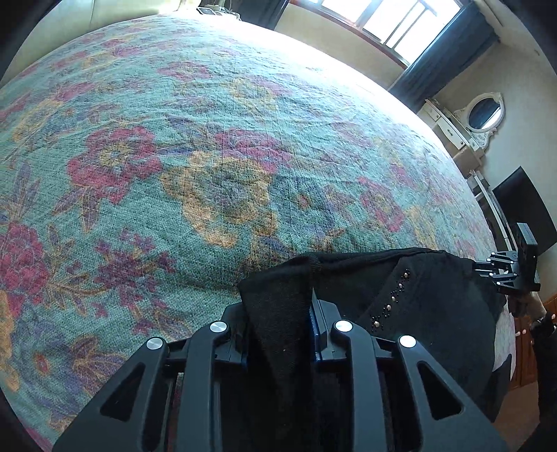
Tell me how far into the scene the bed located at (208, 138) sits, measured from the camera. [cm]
15.1 cm
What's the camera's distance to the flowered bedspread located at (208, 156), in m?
0.142 m
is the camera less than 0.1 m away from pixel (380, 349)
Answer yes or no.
yes
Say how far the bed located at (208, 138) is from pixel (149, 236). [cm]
9.3 cm
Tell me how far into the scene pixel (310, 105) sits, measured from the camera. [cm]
26.6 cm
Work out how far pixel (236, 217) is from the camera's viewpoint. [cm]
12.8 cm
